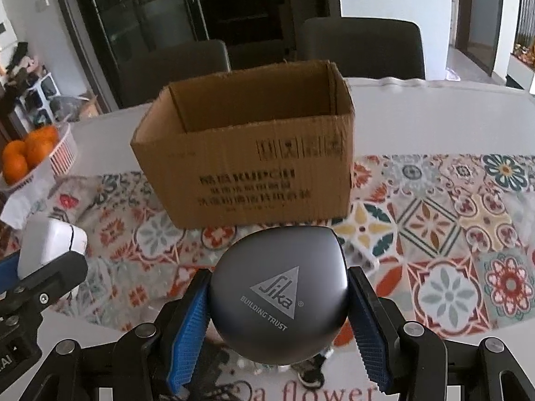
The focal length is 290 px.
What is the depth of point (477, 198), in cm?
34.3
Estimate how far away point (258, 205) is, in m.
0.330
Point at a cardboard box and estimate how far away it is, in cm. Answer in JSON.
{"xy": [246, 163], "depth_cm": 28.2}
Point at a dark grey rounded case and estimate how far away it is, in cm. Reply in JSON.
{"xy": [278, 294], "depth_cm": 9.6}
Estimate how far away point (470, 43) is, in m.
2.606
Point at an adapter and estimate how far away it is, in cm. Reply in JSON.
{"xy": [49, 238], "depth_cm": 11.5}
